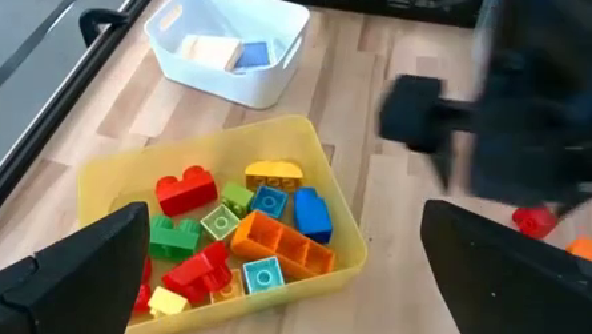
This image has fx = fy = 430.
* **the surface at (371, 174) vs the surface at (514, 288) closest:** The surface at (514, 288)
* **depth reading for the surface at (75, 35):** 200.7 cm
* **the surface at (47, 53) depth value:** 192.5 cm
* **measured depth of the surface at (177, 189):** 45.8 cm
* **camera range to the surface at (121, 238):** 8.4 cm
